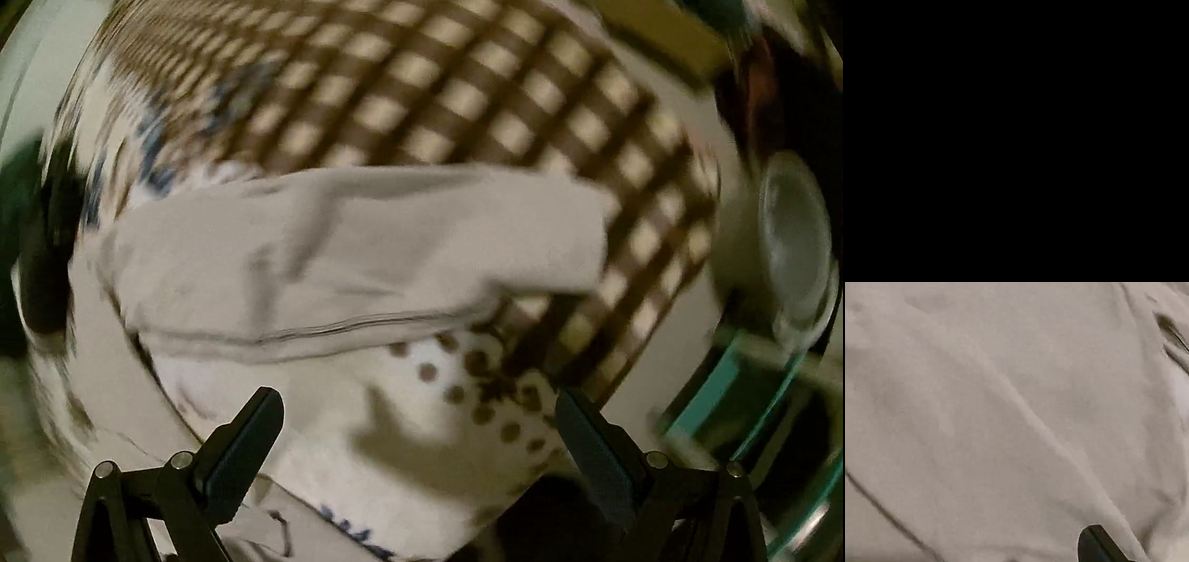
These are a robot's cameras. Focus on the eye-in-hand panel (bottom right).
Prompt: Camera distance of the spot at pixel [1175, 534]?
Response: I'd estimate 0.205 m.

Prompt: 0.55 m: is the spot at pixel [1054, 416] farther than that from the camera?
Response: No

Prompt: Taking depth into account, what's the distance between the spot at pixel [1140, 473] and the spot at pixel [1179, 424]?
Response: I get 0.057 m.

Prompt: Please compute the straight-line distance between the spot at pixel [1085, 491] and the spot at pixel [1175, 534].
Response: Estimated: 0.085 m.

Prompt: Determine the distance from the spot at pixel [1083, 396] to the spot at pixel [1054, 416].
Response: Close to 0.029 m.

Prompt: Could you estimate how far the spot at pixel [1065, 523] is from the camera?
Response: It's 0.187 m away.

